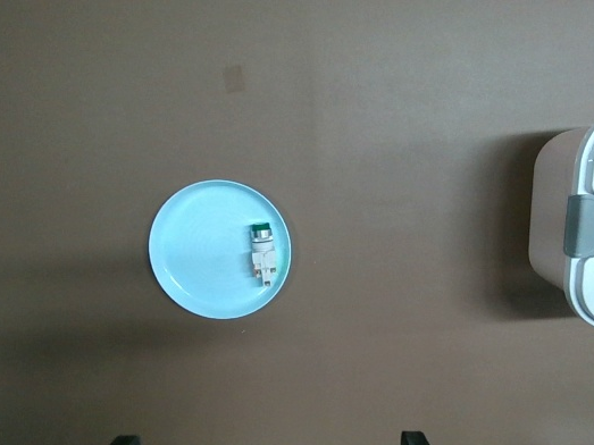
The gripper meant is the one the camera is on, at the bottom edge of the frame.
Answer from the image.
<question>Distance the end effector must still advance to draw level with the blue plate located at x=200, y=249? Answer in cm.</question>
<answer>43cm.</answer>
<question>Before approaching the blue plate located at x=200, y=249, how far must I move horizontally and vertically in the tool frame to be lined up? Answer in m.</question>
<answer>0.12m left and 0.06m up.</answer>
